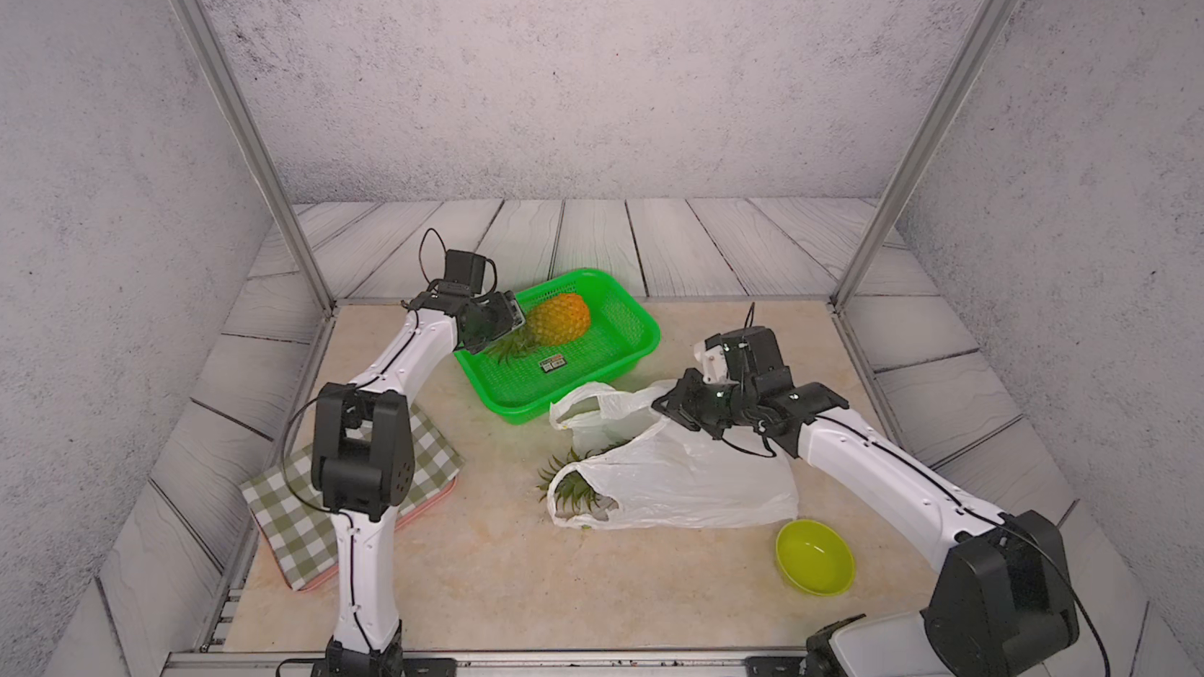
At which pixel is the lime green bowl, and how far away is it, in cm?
(814, 558), 85.4 cm
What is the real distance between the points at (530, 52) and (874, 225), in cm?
75.8
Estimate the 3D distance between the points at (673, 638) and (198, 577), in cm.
72.9
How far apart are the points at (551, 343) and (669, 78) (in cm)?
52.2
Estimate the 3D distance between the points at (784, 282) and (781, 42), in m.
0.539
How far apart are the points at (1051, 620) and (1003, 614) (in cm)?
6.2
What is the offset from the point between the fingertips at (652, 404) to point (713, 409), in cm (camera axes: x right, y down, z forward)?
5.9, -0.7, -11.8
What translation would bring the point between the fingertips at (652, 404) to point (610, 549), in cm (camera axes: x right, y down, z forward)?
-6.2, 23.7, 3.4
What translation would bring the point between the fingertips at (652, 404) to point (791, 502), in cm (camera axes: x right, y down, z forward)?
22.5, 15.8, 2.4
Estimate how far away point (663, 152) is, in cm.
100.8
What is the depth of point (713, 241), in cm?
116.1
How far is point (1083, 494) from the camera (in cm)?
70.8
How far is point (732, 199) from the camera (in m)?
1.086
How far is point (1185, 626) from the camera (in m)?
0.593
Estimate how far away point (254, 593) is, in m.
0.839
